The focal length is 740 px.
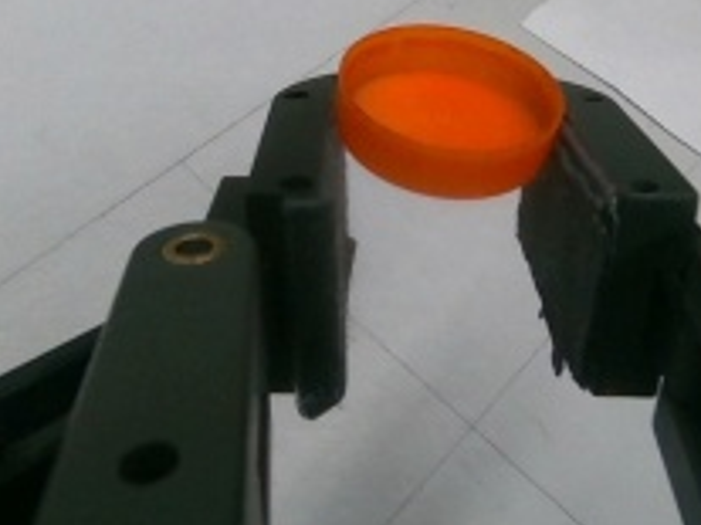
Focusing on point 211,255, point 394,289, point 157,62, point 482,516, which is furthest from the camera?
point 157,62

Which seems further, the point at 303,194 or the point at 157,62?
the point at 157,62

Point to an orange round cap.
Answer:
[448,110]

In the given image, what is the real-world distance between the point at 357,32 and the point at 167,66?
53 mm

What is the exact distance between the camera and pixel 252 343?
6.6 centimetres

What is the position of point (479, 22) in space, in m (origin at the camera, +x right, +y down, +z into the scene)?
(0.038, -0.070, 0.208)

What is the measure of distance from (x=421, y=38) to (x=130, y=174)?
89 mm

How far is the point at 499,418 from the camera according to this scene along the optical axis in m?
0.149

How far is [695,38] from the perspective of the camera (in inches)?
8.30

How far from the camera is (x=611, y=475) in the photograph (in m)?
0.145

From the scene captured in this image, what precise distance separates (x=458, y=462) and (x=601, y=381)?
0.198 ft

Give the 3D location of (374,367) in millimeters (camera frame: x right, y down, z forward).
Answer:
(5, 21, 153)

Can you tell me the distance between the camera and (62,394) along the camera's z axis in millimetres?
76

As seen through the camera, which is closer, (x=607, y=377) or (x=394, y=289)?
(x=607, y=377)

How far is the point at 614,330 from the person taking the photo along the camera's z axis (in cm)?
8.7

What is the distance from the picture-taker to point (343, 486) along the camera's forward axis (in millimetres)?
141

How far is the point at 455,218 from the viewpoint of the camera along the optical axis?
0.174m
